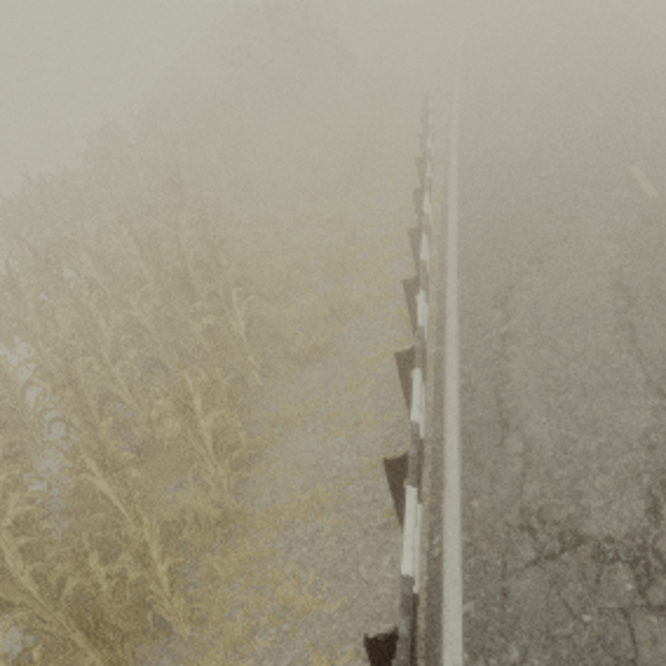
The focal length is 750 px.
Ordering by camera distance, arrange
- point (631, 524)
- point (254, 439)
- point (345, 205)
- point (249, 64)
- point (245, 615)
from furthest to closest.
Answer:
1. point (249, 64)
2. point (345, 205)
3. point (254, 439)
4. point (245, 615)
5. point (631, 524)

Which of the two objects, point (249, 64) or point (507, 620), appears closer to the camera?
point (507, 620)

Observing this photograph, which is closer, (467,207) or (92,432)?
(92,432)

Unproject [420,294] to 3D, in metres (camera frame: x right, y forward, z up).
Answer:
(1.20, 9.85, 0.50)

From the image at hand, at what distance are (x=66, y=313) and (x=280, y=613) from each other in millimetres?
7341

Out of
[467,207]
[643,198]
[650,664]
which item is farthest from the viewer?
[467,207]

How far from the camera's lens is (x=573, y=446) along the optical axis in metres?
7.57

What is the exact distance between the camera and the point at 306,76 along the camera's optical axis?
98.2 ft

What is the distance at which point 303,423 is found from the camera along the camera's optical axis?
9580mm

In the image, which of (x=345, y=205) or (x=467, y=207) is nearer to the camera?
(x=467, y=207)

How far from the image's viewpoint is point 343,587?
703 cm

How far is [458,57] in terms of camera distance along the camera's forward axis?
1196 inches

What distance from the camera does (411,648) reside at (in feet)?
17.2

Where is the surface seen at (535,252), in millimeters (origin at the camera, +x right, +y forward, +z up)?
(3363, 12047, 1316)

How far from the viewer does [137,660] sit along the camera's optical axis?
20.7 ft

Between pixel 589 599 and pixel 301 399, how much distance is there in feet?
17.1

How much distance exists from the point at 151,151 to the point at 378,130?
6558 millimetres

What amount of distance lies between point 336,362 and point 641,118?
35.9 feet

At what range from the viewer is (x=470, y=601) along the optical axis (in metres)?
6.25

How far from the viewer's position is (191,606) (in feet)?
22.3

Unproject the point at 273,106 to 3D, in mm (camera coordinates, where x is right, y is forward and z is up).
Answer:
(-1867, 26357, 7641)

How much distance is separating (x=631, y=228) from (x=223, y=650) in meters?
9.03
